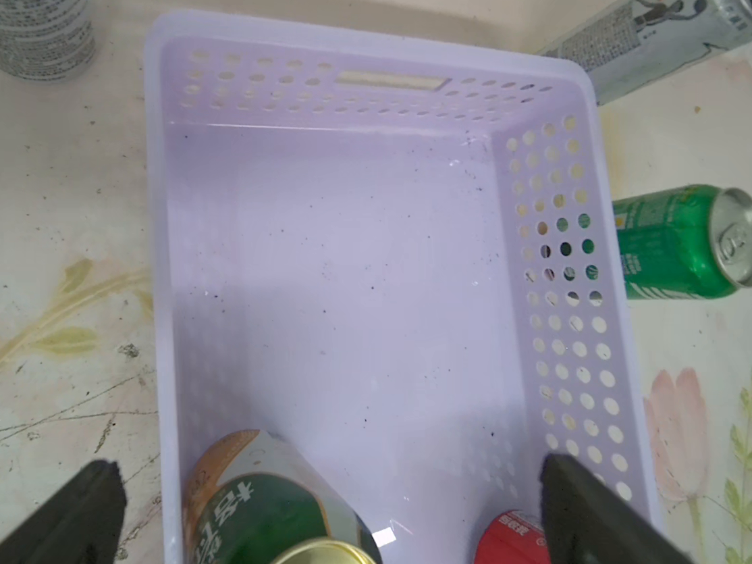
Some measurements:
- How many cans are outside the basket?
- There are three cans outside the basket.
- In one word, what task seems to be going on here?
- Packing
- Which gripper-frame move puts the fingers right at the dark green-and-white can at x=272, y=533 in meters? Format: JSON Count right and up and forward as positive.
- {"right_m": -0.019, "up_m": -0.065, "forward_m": 0.030}
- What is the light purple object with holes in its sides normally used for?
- It is a basket used for holding and storing things.
